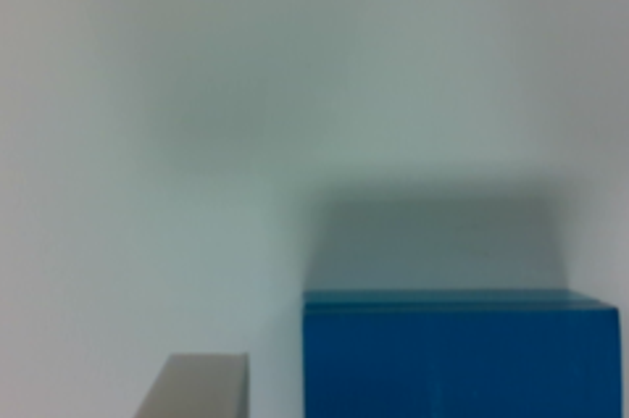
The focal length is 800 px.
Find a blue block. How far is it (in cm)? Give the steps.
Position in the image: (438, 387)
Edges: (306, 389), (619, 389)
Apparent size = 619 - 306 = 313 px
Real size ≈ 6.6 cm
Distance = focal length · real size / apparent size = 800 · 6.6 / 313 = 16.9 cm
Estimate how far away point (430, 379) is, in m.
0.172
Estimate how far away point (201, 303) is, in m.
0.200
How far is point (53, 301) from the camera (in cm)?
20.0
